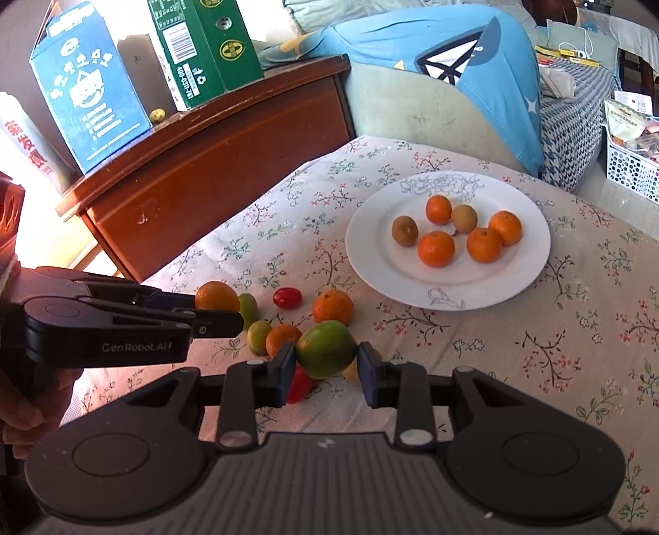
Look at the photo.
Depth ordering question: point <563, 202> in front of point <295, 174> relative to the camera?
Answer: yes
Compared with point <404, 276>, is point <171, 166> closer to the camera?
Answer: no
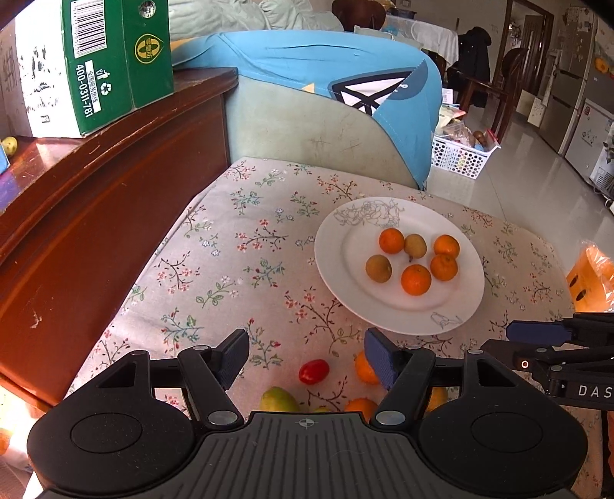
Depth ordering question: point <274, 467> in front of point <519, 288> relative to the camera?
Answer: yes
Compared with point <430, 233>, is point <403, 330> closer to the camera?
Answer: yes
